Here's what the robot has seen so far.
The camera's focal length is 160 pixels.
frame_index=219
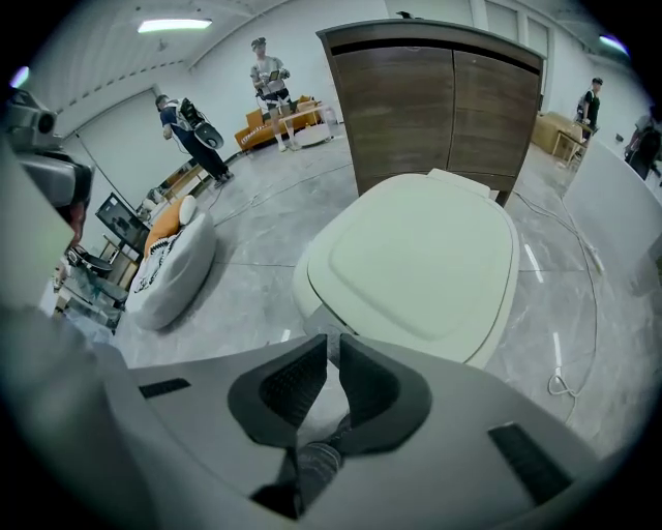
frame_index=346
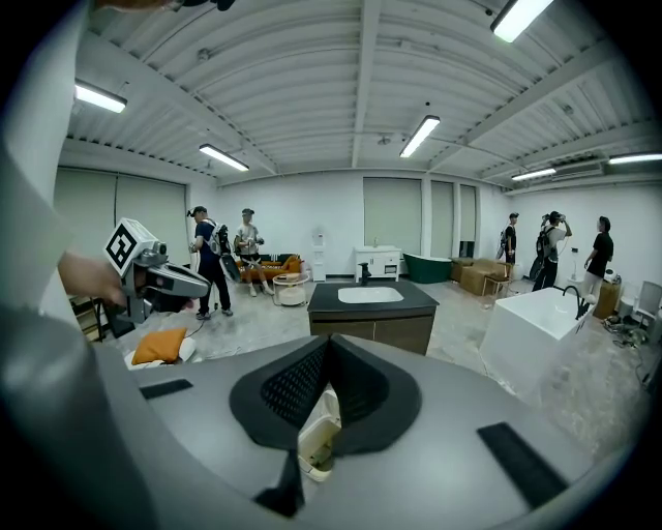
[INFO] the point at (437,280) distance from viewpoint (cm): 320.3
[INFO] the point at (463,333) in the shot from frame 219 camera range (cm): 10.4
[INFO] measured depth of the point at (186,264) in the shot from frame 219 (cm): 65.9
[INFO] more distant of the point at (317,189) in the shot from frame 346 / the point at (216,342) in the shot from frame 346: point at (317,189) in the shot from frame 346
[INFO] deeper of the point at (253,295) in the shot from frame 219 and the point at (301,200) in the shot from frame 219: point at (301,200) in the shot from frame 219
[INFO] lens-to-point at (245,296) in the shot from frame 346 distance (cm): 288.0
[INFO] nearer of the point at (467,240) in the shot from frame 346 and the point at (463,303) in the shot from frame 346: point at (463,303) in the shot from frame 346
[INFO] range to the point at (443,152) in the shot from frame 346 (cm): 246.7
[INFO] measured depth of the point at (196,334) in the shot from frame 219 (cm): 62.9
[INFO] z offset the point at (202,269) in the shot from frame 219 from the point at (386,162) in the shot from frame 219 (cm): 23.1
